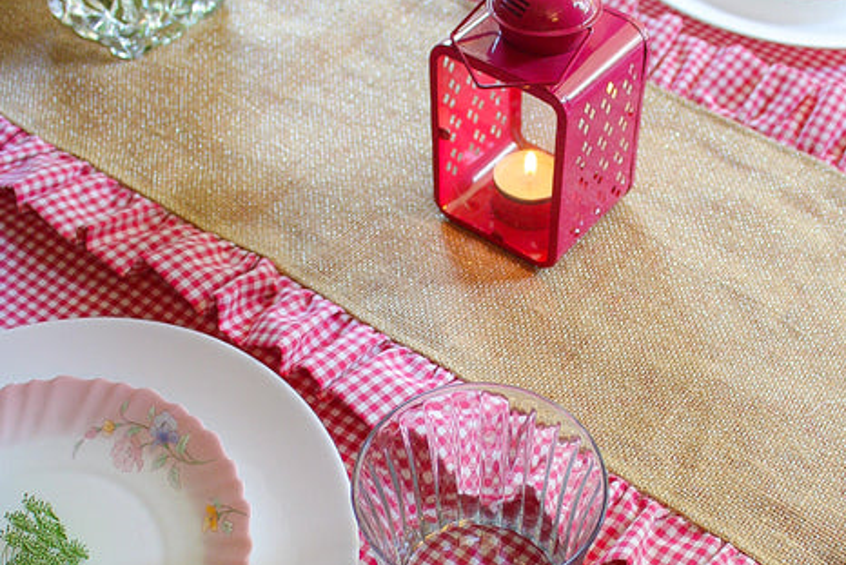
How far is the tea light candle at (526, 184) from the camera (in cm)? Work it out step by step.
Edge pixels: (523, 148), (523, 229)
Physical size ≈ 6.3 cm
Size in pixels = 229 − 148 = 81 px
Focal length ≈ 1220 px
Distance from the camera = focal length × physical size / size in pixels = 1220 × 6.3 / 81 = 94.9 cm
